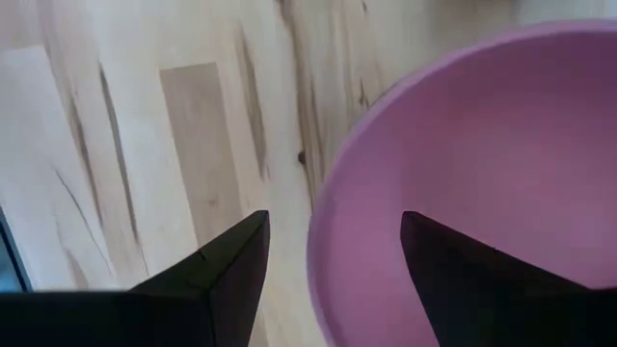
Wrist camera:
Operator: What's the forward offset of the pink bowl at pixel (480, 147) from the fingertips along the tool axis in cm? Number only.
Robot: 7.9
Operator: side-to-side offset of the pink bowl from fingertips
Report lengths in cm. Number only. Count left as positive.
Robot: -8.8
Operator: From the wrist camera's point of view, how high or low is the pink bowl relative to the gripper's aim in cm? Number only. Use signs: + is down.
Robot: -0.7
